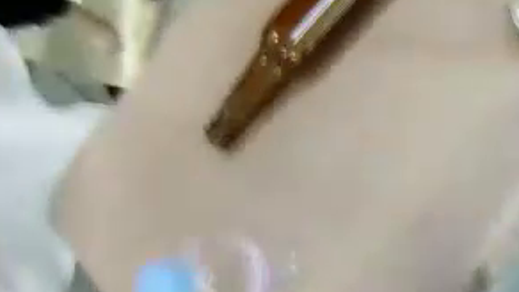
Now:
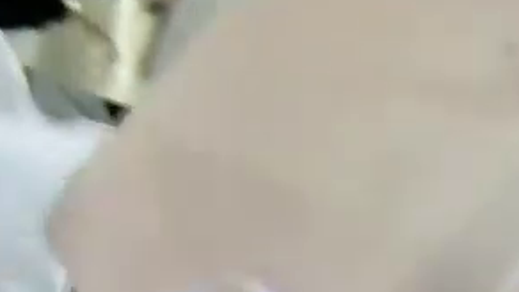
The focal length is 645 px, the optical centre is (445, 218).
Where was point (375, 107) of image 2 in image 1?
[357, 66]
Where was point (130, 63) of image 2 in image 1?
[134, 48]
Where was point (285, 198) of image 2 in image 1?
[275, 160]
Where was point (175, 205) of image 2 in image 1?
[170, 175]
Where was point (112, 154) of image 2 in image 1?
[110, 131]
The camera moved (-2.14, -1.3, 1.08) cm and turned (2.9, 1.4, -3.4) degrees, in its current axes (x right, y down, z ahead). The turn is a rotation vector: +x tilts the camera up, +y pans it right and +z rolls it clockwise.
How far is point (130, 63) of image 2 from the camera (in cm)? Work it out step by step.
In image 1: (134, 48)
Lens distortion: too large to triangulate
Depth ≈ 140.8 cm
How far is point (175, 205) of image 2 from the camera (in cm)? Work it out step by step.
In image 1: (170, 175)
Lens distortion: too large to triangulate
Depth ≈ 47.2 cm
